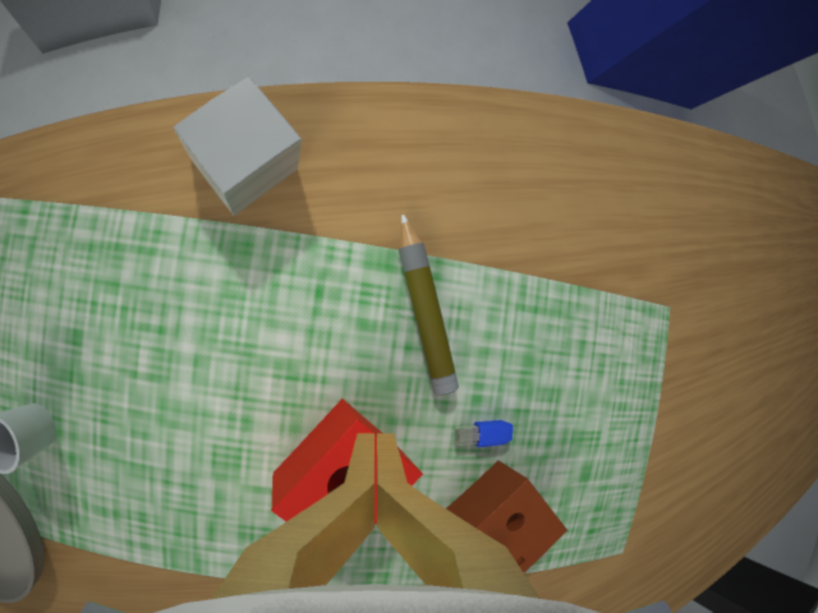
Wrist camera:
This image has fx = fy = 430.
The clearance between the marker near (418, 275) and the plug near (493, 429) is 0.027 meters.
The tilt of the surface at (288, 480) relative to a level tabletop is 90°.
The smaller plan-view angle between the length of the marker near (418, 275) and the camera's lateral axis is 75°.
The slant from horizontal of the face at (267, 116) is 0°.
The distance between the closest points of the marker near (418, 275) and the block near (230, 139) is 0.072 meters.
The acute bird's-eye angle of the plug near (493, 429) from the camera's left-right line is 1°.
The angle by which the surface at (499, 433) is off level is 1°.
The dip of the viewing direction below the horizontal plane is 73°.
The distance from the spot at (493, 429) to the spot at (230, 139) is 0.241 meters.
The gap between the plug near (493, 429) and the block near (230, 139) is 0.197 meters.
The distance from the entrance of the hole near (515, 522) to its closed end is 0.011 meters.
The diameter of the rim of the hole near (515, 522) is 0.014 meters.
